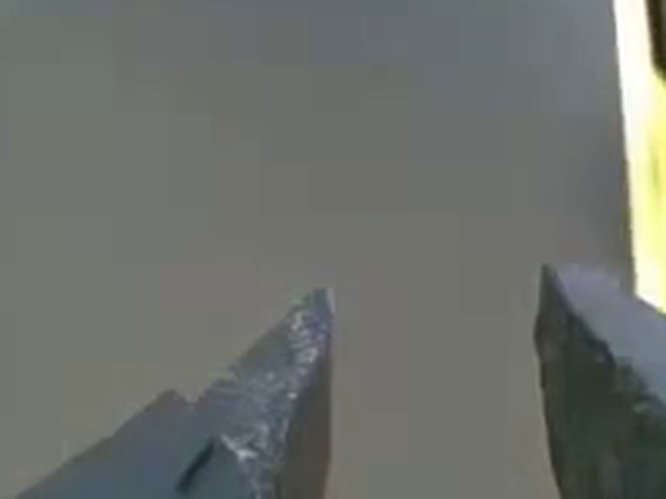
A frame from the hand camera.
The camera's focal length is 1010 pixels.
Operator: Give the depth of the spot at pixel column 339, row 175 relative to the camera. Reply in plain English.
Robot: Relative to the camera, the spot at pixel column 339, row 175 sits at a depth of 32.8 cm.
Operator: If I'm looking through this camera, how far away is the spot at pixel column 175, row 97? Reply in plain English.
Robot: The distance from the camera to the spot at pixel column 175, row 97 is 33.9 cm.
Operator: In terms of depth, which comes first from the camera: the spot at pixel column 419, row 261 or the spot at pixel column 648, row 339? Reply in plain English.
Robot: Between the spot at pixel column 419, row 261 and the spot at pixel column 648, row 339, the one closer to the camera is the spot at pixel column 648, row 339.
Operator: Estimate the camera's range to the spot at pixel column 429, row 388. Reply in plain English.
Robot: In this image, the depth of the spot at pixel column 429, row 388 is roughly 29.6 cm.
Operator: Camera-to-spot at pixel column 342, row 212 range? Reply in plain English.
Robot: The z-distance from the camera to the spot at pixel column 342, row 212 is 32.2 cm.
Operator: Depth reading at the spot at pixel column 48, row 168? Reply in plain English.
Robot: In camera coordinates, the spot at pixel column 48, row 168 has a depth of 32.3 cm.
